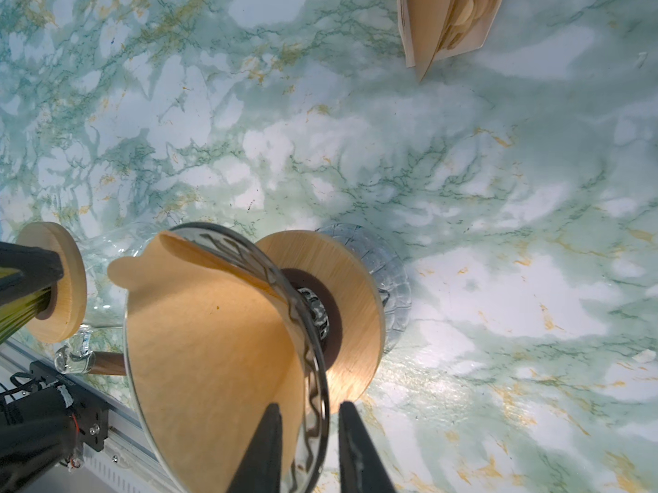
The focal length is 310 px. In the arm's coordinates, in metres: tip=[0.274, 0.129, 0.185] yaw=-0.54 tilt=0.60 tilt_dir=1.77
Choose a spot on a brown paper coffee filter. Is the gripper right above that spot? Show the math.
Brown paper coffee filter: at (205, 347)
Going straight down, the gripper lands at: (363, 343)
Gap right in the image ≈ -0.070 m
Gap up in the image ≈ -0.001 m
Image right, in the arm's axes = (cos(yaw), sin(yaw)) = (cos(-0.54), sin(-0.54)) = (0.858, -0.514)
Image up, in the arm's axes = (-sin(yaw), cos(yaw)) = (0.514, 0.858)
Move = gap right × image right + gap up × image up = -0.070 × (0.858, -0.514) + (-0.001) × (0.514, 0.858) = (-0.061, 0.035) m
Goal = tip + move = (0.274, 0.129) + (-0.061, 0.035) = (0.213, 0.164) m
Distance to move = √((-0.061)² + 0.035²) = 0.070 m
Lined up (within 0.02 m)? 0.070 ≥ 0.02, so no
